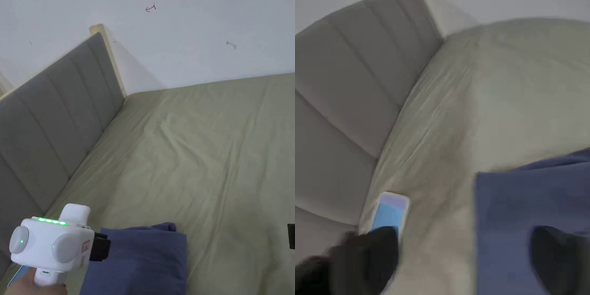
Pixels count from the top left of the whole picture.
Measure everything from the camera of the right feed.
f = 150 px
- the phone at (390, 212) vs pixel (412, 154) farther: pixel (412, 154)
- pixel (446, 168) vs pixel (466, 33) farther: pixel (466, 33)
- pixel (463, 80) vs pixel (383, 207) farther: pixel (463, 80)
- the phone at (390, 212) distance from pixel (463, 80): 35.5 cm
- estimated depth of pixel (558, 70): 25.7 cm
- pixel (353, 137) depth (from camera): 29.2 cm
